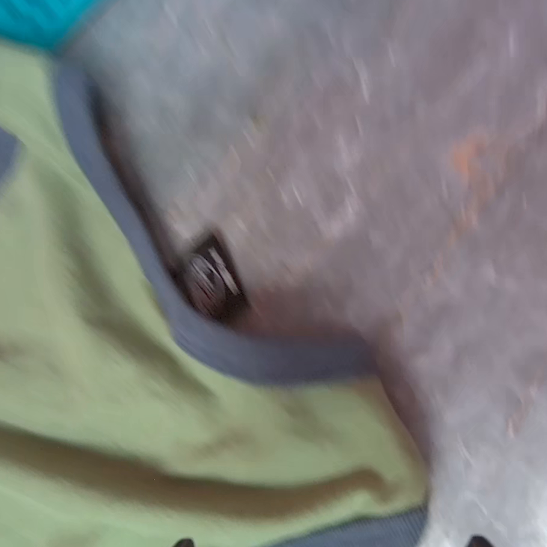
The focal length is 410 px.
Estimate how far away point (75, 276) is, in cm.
21.8
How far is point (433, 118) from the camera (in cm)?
17.5
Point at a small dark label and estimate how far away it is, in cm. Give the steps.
Location: (214, 279)
Endpoints: (192, 248), (233, 318)
Span in the image = sqrt((233 - 192)**2 + (318 - 248)**2) = 81 px
Real span ~ 4.0 cm
Distance from the camera = focal length * real span / span in the image = 410 * 4.0 / 81 = 20.2 cm
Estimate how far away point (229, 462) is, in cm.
18.8
